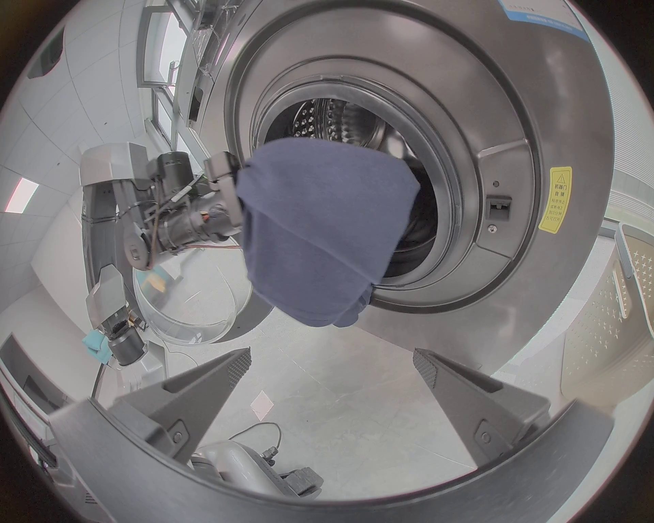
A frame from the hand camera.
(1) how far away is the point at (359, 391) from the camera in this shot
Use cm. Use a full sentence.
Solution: The point at (359, 391) appears at a camera distance of 43.6 cm.
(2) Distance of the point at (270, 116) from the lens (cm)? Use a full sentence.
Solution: The distance from the camera to the point at (270, 116) is 17.1 cm.
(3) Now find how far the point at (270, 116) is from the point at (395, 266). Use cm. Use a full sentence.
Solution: In the real scene, the point at (395, 266) and the point at (270, 116) are separated by 29.9 cm, point to point.
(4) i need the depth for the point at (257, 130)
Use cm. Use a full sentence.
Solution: The camera sees the point at (257, 130) at a depth of 20.2 cm.
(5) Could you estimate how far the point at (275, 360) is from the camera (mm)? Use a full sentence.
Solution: From where the picture was taken, the point at (275, 360) is about 635 mm away.
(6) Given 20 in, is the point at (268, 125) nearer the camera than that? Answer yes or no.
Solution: Yes.
